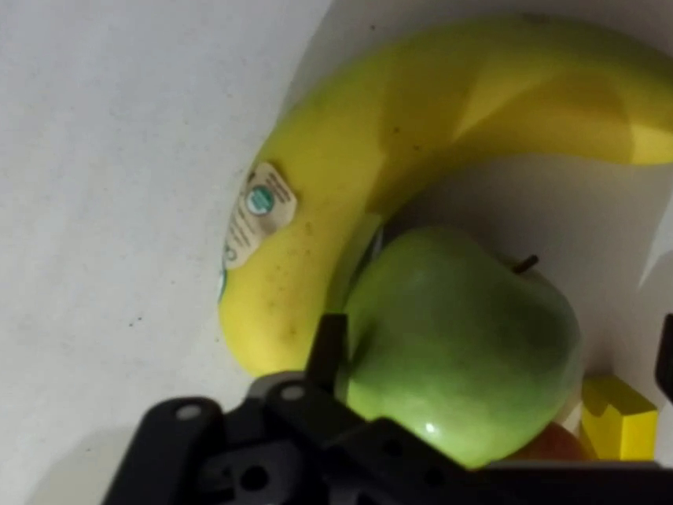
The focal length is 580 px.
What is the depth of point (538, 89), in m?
0.163
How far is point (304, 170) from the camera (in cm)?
15.4
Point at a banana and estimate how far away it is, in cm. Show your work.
Position in the image: (517, 84)
Edge pixels: (223, 271), (642, 44)
Span in pixels = sqrt((642 - 223)**2 + (271 - 44)**2) = 477 px
Physical span ~ 14.2 cm
Depth = focal length * physical span / span in pixels = 580 * 14.2 / 477 = 17.3 cm
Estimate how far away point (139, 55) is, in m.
0.166
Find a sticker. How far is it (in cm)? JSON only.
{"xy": [266, 202], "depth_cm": 15.5}
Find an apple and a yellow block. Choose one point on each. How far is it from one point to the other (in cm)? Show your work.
Apple: at (465, 337), depth ~ 15.4 cm
Yellow block: at (619, 412), depth ~ 21.2 cm
Offset in the image plane ~ 7.2 cm
Depth offset = 21.2 - 15.4 = 5.8 cm
Distance = sqrt(offset in the image plane**2 + depth offset**2) = sqrt(7.2**2 + 5.8**2) = 9.2 cm
